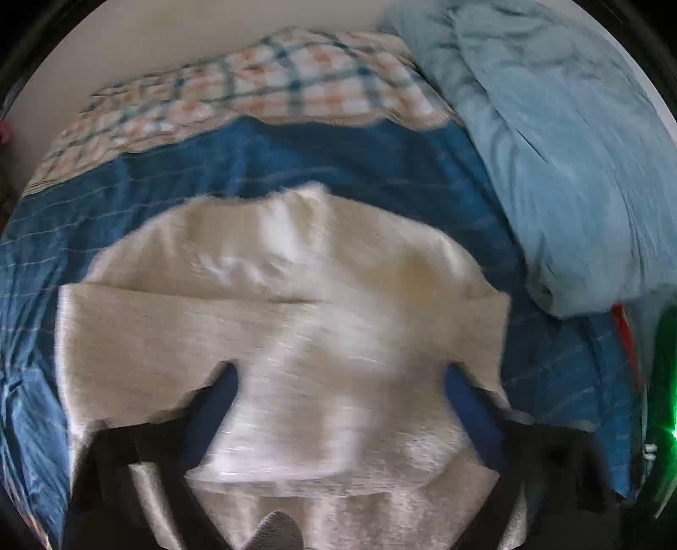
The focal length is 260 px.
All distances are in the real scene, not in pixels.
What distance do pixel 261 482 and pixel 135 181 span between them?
45.9 centimetres

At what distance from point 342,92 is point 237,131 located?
0.682 ft

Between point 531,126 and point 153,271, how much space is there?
19.90 inches

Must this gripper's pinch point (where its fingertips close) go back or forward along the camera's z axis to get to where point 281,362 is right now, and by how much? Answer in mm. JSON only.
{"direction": "forward", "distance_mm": 75}

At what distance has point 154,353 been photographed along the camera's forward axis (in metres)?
0.201

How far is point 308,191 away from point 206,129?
0.879 feet

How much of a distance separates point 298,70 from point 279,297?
19.51 inches

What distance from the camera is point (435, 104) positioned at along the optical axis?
1.263 ft

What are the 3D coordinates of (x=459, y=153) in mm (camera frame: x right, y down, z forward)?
(192, -214, 337)

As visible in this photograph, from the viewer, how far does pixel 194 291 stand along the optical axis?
232 millimetres

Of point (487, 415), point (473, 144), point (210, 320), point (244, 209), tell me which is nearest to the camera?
point (487, 415)

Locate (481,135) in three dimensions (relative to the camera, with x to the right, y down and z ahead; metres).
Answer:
(0.220, -0.237, 0.301)

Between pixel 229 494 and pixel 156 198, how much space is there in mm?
379

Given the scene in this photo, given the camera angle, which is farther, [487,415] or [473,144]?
[473,144]

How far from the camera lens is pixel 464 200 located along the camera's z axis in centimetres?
30.9

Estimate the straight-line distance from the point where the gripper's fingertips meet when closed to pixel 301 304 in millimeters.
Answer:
103

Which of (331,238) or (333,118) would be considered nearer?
(331,238)

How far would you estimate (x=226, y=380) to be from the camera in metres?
0.095

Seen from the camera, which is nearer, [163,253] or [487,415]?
[487,415]

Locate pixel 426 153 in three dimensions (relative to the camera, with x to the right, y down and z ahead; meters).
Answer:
(0.136, -0.208, 0.342)

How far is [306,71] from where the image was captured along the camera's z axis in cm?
39.2

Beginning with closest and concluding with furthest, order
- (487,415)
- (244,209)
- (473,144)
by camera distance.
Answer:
1. (487,415)
2. (244,209)
3. (473,144)

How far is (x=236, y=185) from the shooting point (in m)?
0.291

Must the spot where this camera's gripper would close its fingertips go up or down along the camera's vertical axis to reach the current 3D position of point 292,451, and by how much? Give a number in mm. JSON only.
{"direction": "down", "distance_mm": 90}

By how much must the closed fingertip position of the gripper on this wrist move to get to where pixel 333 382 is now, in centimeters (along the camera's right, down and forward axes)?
(-0.3, 4.0, 6.7)

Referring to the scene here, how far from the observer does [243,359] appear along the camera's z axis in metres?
0.209

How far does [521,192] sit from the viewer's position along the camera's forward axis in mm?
240
